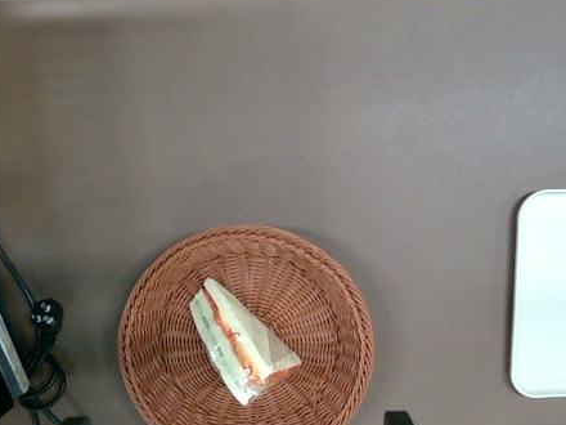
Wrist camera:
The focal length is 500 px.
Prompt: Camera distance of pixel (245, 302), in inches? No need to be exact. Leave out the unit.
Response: 23

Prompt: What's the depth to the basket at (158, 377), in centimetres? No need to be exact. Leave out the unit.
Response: 60

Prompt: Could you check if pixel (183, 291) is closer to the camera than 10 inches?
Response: No.

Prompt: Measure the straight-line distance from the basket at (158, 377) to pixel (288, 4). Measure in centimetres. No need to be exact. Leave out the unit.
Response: 46

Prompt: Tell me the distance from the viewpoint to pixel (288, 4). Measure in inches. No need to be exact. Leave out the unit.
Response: 23

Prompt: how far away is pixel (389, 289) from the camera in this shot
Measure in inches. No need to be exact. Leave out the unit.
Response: 24

